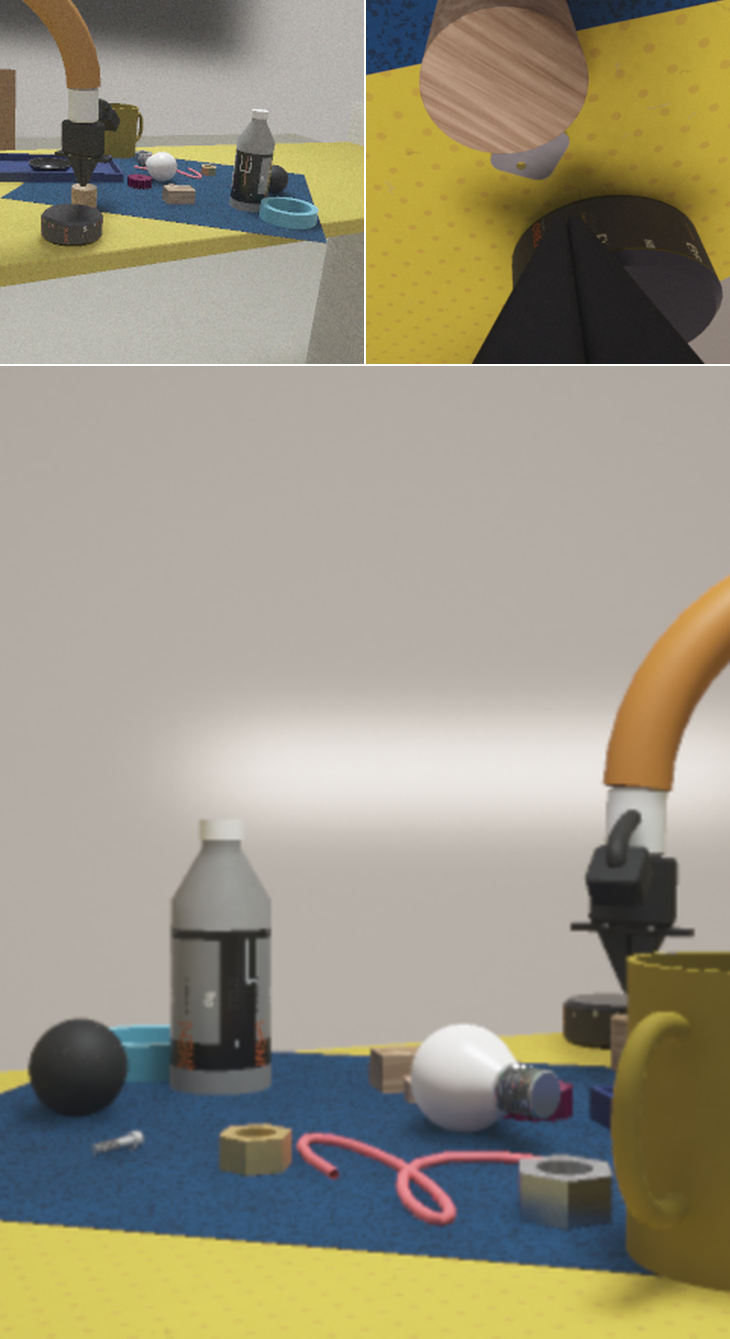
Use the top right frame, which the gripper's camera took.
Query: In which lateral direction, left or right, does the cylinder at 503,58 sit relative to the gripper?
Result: Left
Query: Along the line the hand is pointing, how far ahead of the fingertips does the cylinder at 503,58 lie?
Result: 1.3 centimeters
